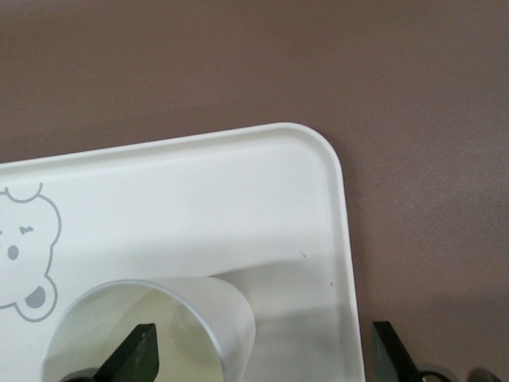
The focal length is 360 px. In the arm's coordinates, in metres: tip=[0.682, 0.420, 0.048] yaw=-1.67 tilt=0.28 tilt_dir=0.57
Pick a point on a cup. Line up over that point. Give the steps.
Cup: pixel (203, 318)
Going straight down, the gripper lands at: (282, 306)
Offset right in the image ≈ -0.017 m
Offset up in the image ≈ 0.009 m (measured parallel to the ground, though from here the point appears below the landing spot)
Image right, in the arm's axes = (cos(yaw), sin(yaw)) = (cos(-1.67), sin(-1.67)) = (-0.099, -0.995)
Image up, in the arm's axes = (-sin(yaw), cos(yaw)) = (0.995, -0.099)
Move = offset right × image right + offset up × image up = -0.017 × (-0.099, -0.995) + 0.009 × (0.995, -0.099) = (0.011, 0.016) m
Target = tip + move = (0.682, 0.420) + (0.011, 0.016) = (0.693, 0.436) m
Length of the move = √(0.011² + 0.016²) = 0.019 m
Lined up already (within 0.02 m)? 0.019 < 0.02, so yes
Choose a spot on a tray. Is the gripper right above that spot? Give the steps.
Tray: pixel (242, 206)
Going straight down, the gripper lands at: (282, 306)
Offset right in the image ≈ -0.023 m
Offset up in the image ≈ 0.059 m
Image right, in the arm's axes = (cos(yaw), sin(yaw)) = (cos(-1.67), sin(-1.67)) = (-0.099, -0.995)
Image up, in the arm's axes = (-sin(yaw), cos(yaw)) = (0.995, -0.099)
Move = offset right × image right + offset up × image up = -0.023 × (-0.099, -0.995) + 0.059 × (0.995, -0.099) = (0.061, 0.017) m
Target = tip + move = (0.682, 0.420) + (0.061, 0.017) = (0.743, 0.437) m
Length of the move = √(0.061² + 0.017²) = 0.063 m
Lined up (within 0.02 m)? 0.063 ≥ 0.02, so no
